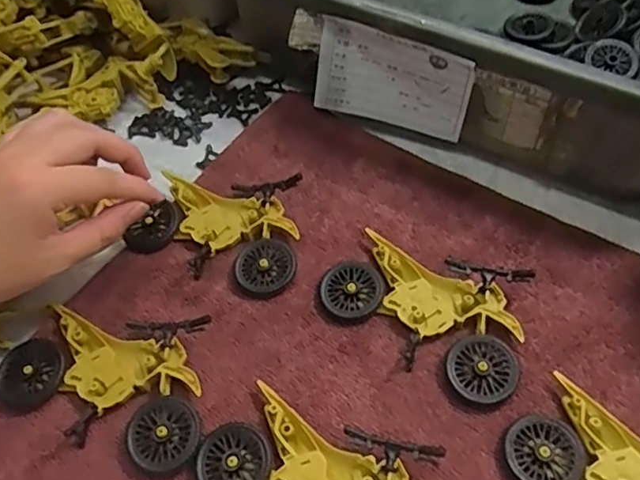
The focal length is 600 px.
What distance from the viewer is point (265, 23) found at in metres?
0.459

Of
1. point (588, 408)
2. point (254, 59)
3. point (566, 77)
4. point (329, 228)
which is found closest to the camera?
point (588, 408)

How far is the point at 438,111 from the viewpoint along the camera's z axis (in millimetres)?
407

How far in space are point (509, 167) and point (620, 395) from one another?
0.559 ft

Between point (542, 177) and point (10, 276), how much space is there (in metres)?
0.334

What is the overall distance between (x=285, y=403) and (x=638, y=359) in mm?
191

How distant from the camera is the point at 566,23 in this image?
49.3 centimetres

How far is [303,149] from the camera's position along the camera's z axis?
1.406 feet

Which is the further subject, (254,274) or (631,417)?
(254,274)

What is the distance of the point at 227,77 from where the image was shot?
47.2 cm

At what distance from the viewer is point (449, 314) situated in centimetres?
34.1

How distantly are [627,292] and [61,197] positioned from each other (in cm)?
31.7

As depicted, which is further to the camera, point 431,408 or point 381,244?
point 381,244

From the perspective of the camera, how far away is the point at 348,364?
1.098 feet

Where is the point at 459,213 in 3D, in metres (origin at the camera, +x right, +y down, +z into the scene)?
(0.090, -0.017, 0.389)

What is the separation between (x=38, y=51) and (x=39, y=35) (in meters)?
0.024

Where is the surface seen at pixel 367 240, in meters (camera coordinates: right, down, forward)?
(0.030, 0.000, 0.377)

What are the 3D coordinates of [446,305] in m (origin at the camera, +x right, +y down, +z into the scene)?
(0.072, 0.037, 0.344)

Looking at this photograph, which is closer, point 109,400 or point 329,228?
point 109,400

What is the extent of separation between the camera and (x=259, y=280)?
36.0 centimetres

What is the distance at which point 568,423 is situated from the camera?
0.305 meters

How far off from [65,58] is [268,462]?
364mm

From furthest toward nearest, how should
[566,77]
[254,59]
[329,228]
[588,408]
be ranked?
[254,59] → [329,228] → [566,77] → [588,408]
